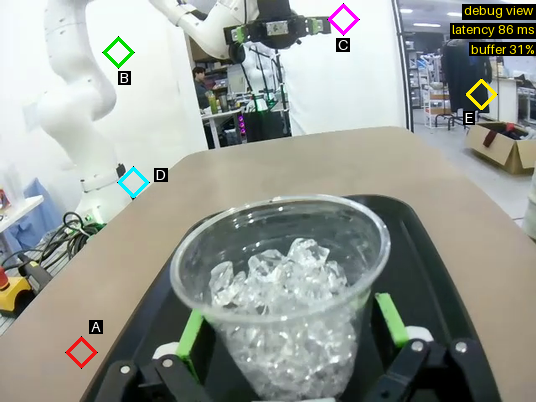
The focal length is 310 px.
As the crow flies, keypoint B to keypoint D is 0.82 m.
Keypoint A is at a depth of 0.21 m.
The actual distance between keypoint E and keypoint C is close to 3.34 m.
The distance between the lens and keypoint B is 1.48 m.
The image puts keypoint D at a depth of 1.81 m.
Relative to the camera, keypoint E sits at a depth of 3.48 m.
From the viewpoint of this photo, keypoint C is 1.66 m away.
